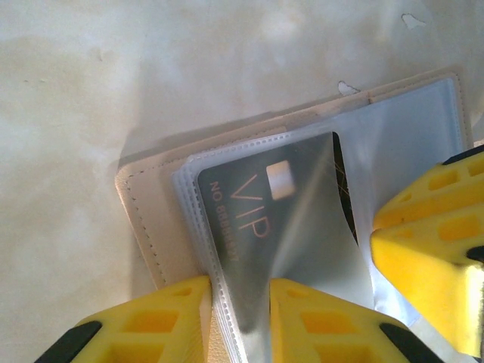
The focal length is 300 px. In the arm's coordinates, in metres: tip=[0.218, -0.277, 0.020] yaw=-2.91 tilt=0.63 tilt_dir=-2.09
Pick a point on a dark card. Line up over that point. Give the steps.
Dark card: pixel (257, 219)
Going straight down, the gripper lands at: (239, 292)
Offset right in the picture ≈ 0.005 m
Offset up in the picture ≈ 0.024 m
Picture right, in the arm's axes = (cos(yaw), sin(yaw)) = (cos(-2.91), sin(-2.91)) = (-0.973, -0.230)
Picture up, in the arm's axes = (-sin(yaw), cos(yaw)) = (0.230, -0.973)
Move = offset right * picture right + offset up * picture up = 0.005 * (-0.973, -0.230) + 0.024 * (0.230, -0.973) = (0.001, -0.025) m
Goal = tip + move = (0.218, -0.277) + (0.001, -0.025) = (0.219, -0.302) m
Length of the move = sqrt(0.001^2 + (-0.025)^2) = 0.025 m
Lined up already (within 0.02 m)? 0.025 >= 0.02, so no
